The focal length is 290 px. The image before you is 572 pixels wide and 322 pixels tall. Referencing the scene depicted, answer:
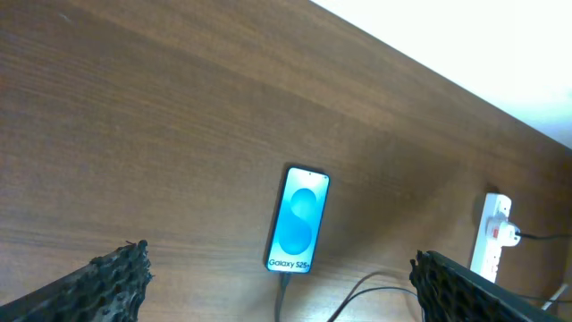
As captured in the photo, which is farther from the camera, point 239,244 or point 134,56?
point 239,244

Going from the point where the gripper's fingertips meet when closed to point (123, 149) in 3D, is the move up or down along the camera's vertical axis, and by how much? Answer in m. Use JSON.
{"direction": "up", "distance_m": 0.048}

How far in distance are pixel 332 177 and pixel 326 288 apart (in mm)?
184

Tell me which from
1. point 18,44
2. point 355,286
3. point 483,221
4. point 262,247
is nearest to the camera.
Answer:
point 18,44

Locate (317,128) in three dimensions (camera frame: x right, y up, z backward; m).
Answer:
(0.049, 0.053, -0.463)

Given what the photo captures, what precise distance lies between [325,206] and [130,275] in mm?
405

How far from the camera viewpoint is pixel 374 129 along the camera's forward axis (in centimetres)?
51.1

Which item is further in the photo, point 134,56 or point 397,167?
point 397,167

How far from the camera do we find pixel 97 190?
34.1 centimetres

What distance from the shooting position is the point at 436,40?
47.3cm

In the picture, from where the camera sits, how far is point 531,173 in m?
0.726

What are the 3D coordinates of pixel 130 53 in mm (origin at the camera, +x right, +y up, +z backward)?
(-191, 132, -351)

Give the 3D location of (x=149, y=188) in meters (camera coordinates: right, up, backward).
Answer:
(-0.173, -0.033, -0.365)

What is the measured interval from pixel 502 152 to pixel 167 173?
2.377 ft

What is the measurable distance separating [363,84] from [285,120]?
16.1cm

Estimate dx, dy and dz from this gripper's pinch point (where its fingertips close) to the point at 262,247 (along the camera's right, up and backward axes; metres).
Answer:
(-0.035, -0.093, -0.335)

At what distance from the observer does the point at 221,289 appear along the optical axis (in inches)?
16.01

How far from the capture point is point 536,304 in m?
0.754

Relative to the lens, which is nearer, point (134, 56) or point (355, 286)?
point (134, 56)

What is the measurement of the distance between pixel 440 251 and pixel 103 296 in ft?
2.137

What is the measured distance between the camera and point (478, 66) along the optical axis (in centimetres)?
51.7

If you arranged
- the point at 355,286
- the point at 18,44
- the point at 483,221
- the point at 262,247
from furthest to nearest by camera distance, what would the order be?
the point at 483,221
the point at 355,286
the point at 262,247
the point at 18,44

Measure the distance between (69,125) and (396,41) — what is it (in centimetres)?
50.2

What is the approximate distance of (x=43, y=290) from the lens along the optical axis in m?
0.062

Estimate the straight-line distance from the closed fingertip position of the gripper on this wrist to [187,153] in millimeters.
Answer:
318

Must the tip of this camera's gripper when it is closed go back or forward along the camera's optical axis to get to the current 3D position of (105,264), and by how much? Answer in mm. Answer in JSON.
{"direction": "back", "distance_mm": 20}

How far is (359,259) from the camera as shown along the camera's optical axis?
1.663 feet
